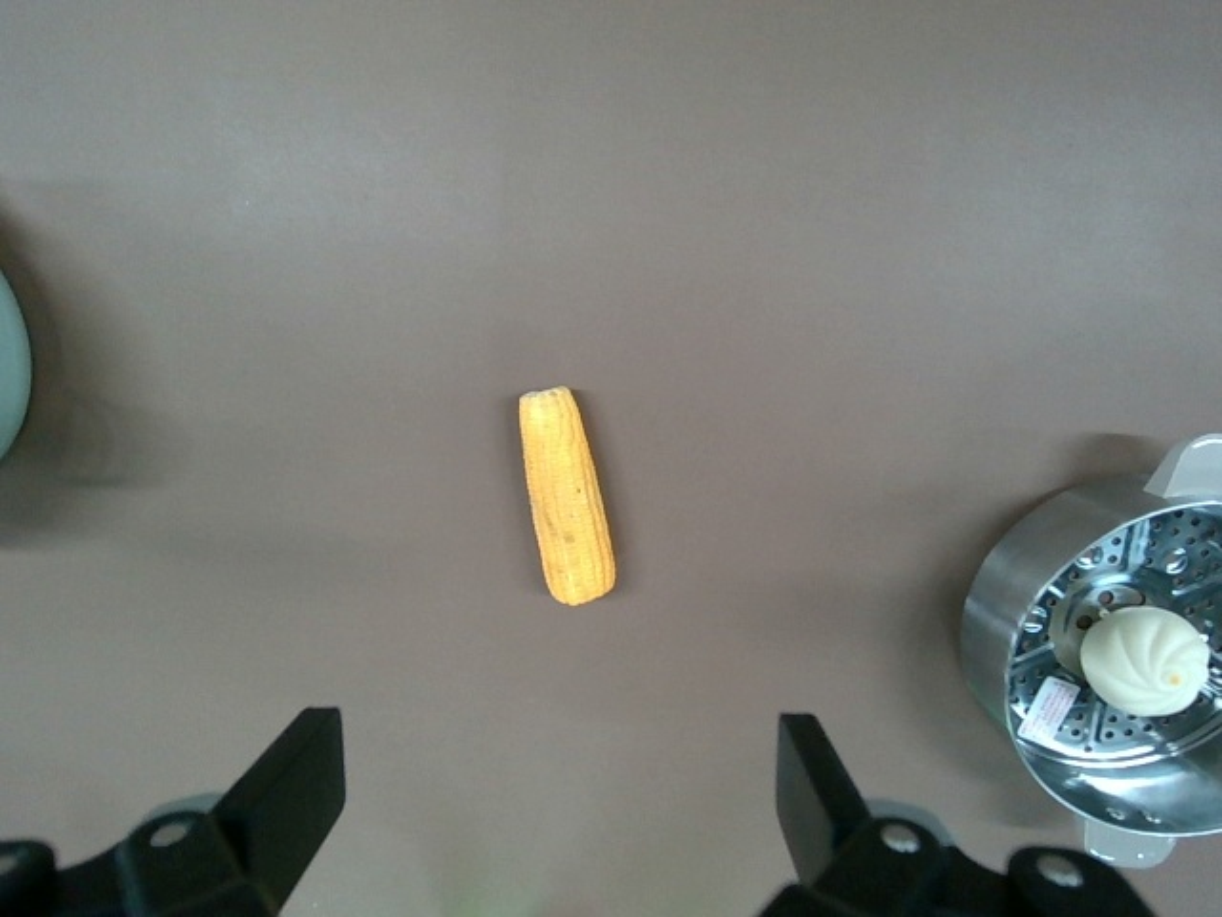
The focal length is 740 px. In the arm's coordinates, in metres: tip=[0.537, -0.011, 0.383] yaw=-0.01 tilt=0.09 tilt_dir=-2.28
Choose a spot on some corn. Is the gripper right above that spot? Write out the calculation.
Corn: pixel (562, 482)
Spot straight below the gripper: (627, 445)
Gap right in the picture ≈ -0.042 m
Gap up in the picture ≈ -0.017 m
Picture right, in the arm's axes = (cos(yaw), sin(yaw)) = (cos(-0.01), sin(-0.01)) = (1.000, -0.010)
Picture up, in the arm's axes = (-sin(yaw), cos(yaw)) = (0.010, 1.000)
Move = gap right × picture right + gap up × picture up = -0.042 × (1.000, -0.010) + (-0.017) × (0.010, 1.000) = (-0.042, -0.017) m
Goal = tip + move = (0.537, -0.011) + (-0.042, -0.017) = (0.495, -0.028) m
Length of the move = √((-0.042)² + (-0.017)²) = 0.045 m
Lined up (within 0.02 m)? 0.045 ≥ 0.02, so no
